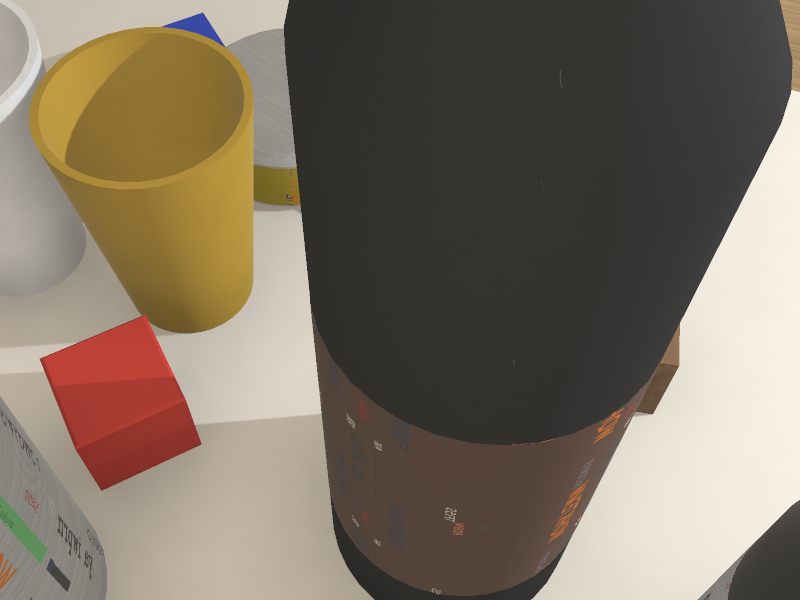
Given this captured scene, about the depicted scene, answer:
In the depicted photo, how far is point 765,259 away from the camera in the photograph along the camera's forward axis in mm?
431

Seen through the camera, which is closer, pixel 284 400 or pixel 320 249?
pixel 320 249

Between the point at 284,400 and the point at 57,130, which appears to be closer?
the point at 57,130

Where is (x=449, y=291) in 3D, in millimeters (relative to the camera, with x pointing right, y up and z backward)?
(8, 1, -165)

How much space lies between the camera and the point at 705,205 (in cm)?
15.3

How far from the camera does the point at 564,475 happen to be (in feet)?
0.77

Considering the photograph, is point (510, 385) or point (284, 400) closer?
point (510, 385)

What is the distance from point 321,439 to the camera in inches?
14.95

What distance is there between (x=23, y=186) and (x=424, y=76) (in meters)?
0.26

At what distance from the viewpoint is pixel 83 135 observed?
357 mm

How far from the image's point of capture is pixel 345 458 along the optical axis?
26.3 cm

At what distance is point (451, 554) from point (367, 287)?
0.402 ft

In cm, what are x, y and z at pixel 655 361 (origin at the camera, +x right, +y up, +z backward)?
(5.5, -1.3, -21.1)

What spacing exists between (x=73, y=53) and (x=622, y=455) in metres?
0.25

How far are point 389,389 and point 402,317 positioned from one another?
0.103 feet

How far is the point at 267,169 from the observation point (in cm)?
41.5

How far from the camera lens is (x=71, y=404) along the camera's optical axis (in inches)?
13.43
